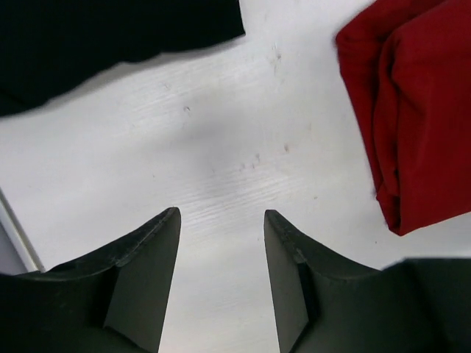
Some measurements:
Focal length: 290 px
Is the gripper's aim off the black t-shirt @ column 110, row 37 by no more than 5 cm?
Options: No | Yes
No
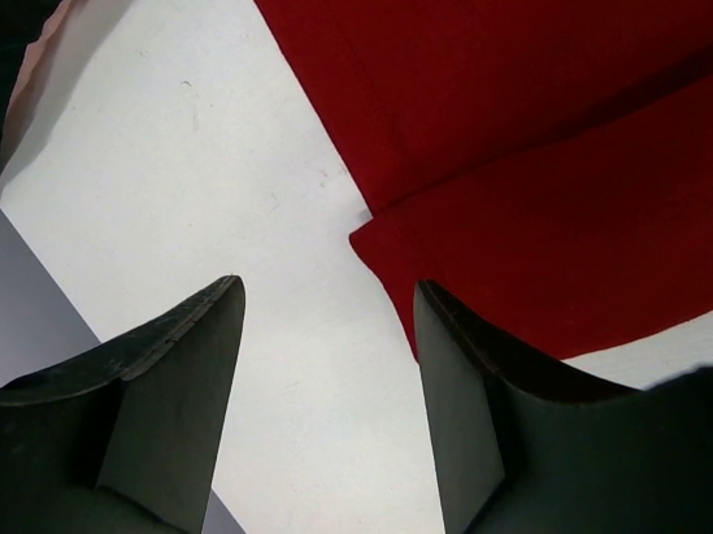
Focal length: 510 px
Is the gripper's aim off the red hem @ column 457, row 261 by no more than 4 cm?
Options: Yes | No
No
